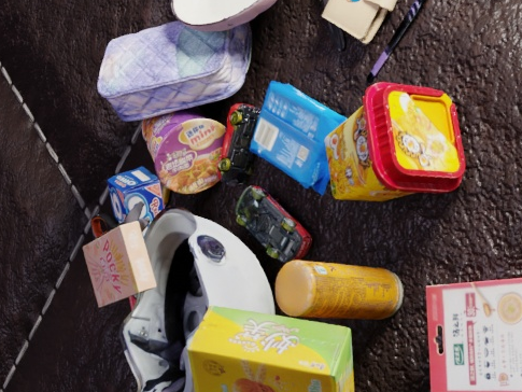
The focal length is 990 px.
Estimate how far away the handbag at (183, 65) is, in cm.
129.0
